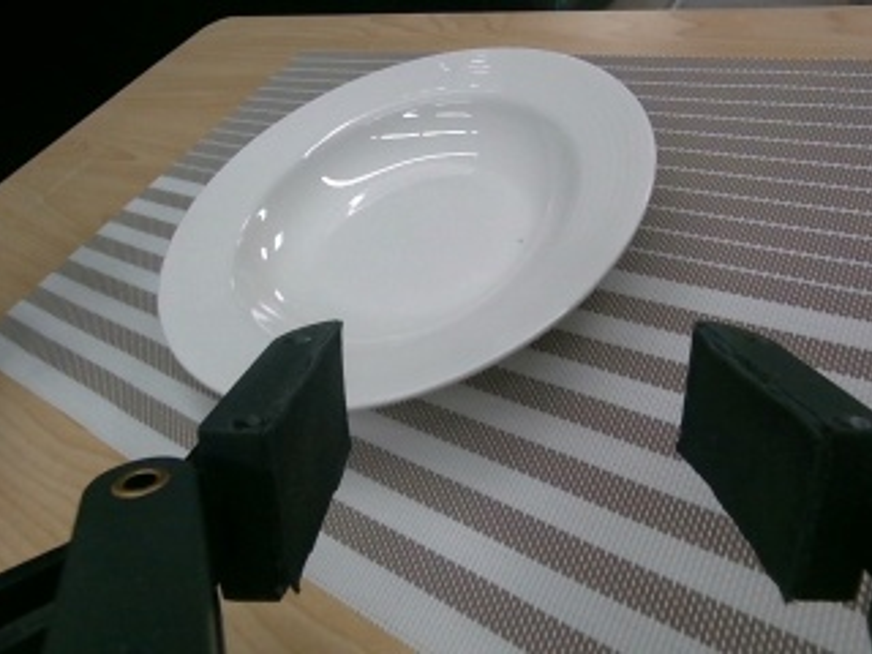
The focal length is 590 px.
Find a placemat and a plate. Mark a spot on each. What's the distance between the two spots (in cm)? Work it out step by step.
Placemat: at (530, 535), depth: about 17.8 cm
Plate: at (423, 213), depth: about 28.0 cm
Offset in the image plane: about 12.2 cm
Depth offset = 28.0 - 17.8 = 10.2 cm
Total distance = sqrt(offset in the image plane^2 + depth offset^2) = sqrt(12.2^2 + 10.2^2) = 15.9 cm
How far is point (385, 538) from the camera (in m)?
0.19
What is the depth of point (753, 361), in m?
0.08
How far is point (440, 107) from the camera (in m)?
0.29
